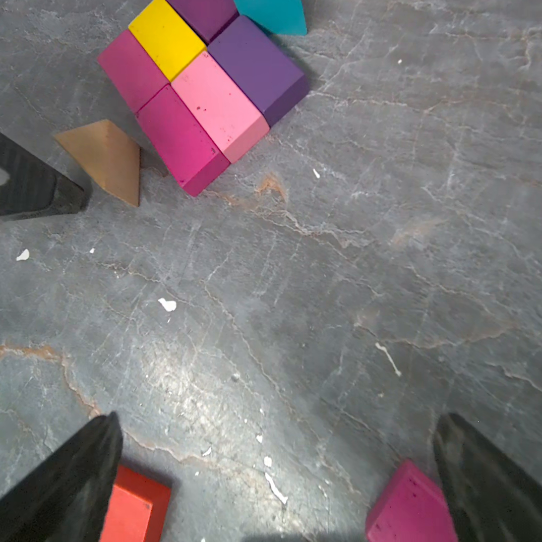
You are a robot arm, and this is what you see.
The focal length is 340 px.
How wide does the hand have to open to take the magenta brick, in centimeters? Number only.
2.8
Between the magenta block and the magenta brick, what's closest to the camera?
magenta block
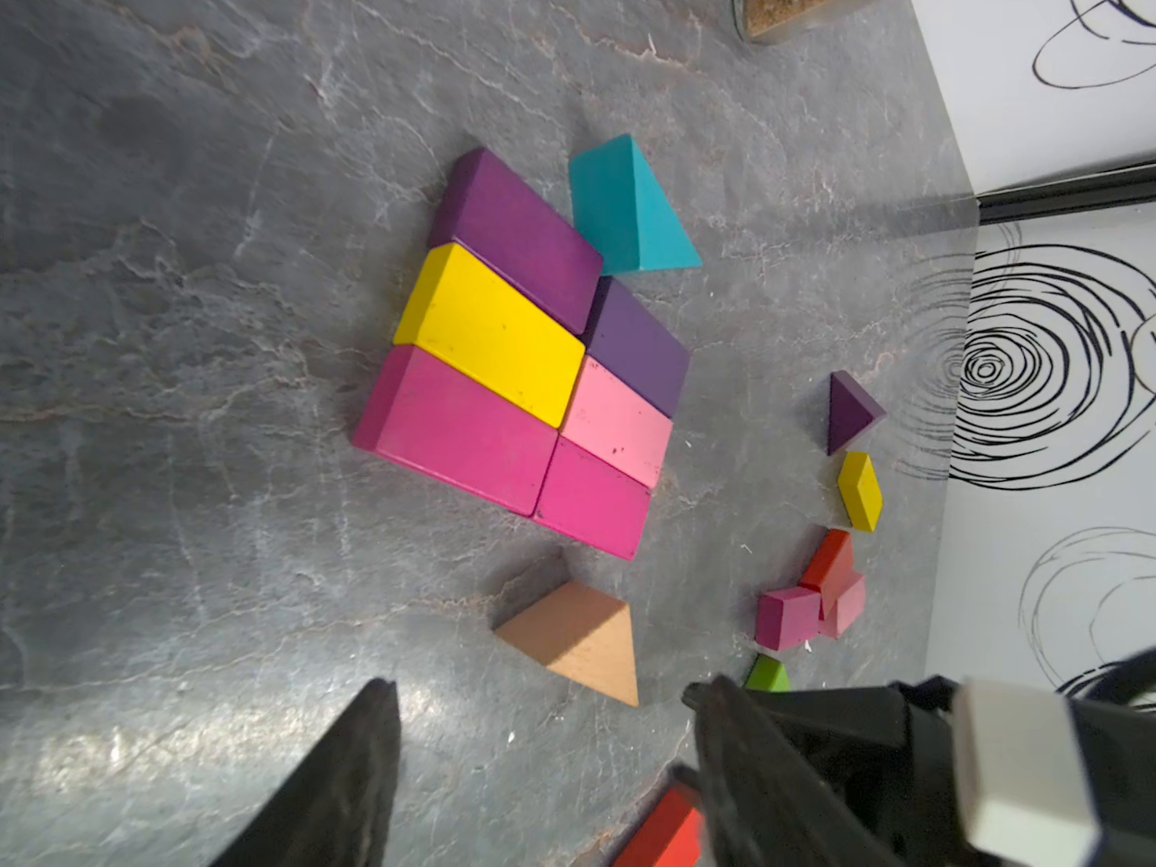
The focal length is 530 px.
How wide does the hand have to open to take the rectangle, in centimeters? Number only.
3.0
